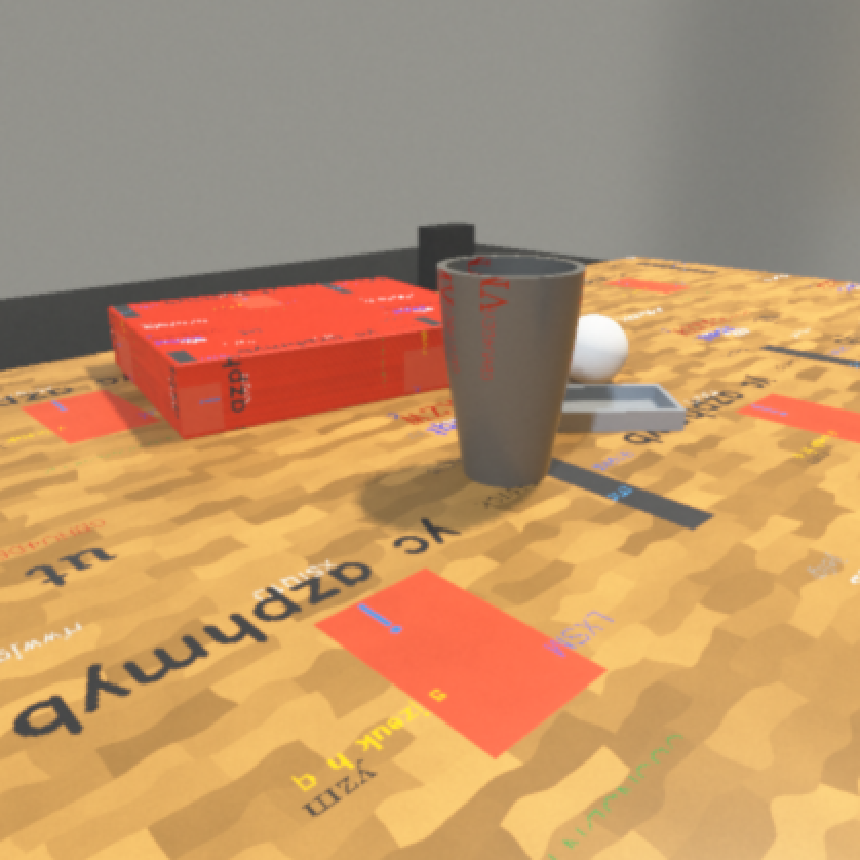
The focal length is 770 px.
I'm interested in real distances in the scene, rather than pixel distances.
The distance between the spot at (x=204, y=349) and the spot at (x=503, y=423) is 0.163 m.
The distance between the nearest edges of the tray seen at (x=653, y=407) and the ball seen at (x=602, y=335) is 0.018 m.
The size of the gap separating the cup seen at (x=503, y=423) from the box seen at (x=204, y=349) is 0.084 m.
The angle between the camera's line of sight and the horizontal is 21 deg.
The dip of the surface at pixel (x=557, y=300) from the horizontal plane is 86 deg.
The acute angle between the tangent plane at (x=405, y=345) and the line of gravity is 0 deg.
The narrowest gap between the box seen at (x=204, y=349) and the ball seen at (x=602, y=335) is 0.028 m.
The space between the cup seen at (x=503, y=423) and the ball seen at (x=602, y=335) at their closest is 0.096 m.
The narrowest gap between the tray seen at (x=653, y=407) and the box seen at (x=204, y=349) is 0.047 m.
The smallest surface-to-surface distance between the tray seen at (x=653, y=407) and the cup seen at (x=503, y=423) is 0.029 m.
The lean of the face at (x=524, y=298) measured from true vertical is 3 deg.
